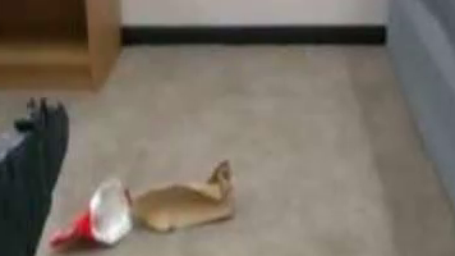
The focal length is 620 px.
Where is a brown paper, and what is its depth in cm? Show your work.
Location: (177, 206)
Opposite edges: (140, 223), (232, 187)
Span in the image = √((232 − 140)² + (223 − 187)²) = 99 px
Actual span ≈ 17.3 cm
Distance = focal length × actual span / span in the image = 620 × 17.3 / 99 = 108.3 cm
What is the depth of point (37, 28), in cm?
180.3
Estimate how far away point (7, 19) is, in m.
1.838
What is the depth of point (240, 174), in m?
1.289
